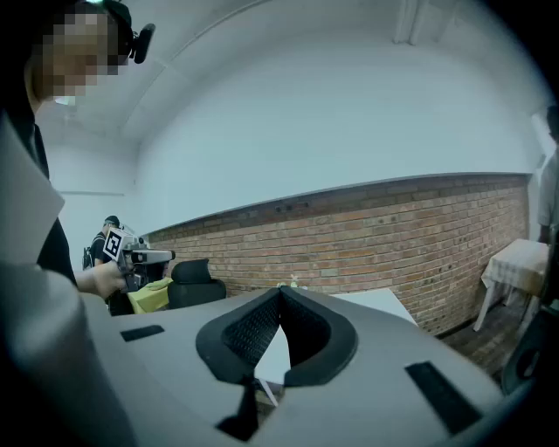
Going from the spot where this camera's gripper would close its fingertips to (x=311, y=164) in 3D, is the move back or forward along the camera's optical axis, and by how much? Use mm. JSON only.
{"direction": "forward", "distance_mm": 578}

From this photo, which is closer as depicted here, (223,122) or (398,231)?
(398,231)

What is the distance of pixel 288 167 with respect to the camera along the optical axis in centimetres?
72.6

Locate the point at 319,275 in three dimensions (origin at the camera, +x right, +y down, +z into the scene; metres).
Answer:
(0.263, 0.351, 0.837)

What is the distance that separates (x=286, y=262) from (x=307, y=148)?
29.31 inches

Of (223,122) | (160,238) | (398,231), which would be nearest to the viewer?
(398,231)

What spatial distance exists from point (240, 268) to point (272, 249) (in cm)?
35.1

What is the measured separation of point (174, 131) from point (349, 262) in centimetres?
219.2

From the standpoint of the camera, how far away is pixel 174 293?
781 mm

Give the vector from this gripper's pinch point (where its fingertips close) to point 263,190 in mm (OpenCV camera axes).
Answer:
(-94, -251, 677)

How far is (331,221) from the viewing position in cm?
80.0

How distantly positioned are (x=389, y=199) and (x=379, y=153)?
290 mm

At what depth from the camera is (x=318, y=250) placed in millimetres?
834

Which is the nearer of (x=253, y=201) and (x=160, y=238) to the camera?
(x=253, y=201)

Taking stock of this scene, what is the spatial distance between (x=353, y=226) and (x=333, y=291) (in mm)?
454

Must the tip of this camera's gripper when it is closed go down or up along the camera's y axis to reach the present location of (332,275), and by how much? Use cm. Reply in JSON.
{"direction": "down", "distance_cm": 29.1}

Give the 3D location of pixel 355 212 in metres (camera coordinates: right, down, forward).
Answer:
(0.467, -0.067, 0.748)

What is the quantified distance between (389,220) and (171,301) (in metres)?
1.63

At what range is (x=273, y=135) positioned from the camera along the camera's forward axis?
74.3cm

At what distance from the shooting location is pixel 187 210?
3.383ft

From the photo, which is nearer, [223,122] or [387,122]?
[387,122]

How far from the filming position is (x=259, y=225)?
966 millimetres

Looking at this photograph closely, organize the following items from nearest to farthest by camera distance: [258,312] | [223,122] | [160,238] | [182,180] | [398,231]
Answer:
[258,312]
[398,231]
[223,122]
[182,180]
[160,238]

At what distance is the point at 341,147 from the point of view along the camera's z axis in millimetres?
623

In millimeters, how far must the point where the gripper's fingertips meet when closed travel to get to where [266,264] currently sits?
896

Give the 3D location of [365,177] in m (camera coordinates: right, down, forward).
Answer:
(0.442, -0.237, 0.596)

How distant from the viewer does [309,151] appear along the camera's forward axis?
2.237 feet
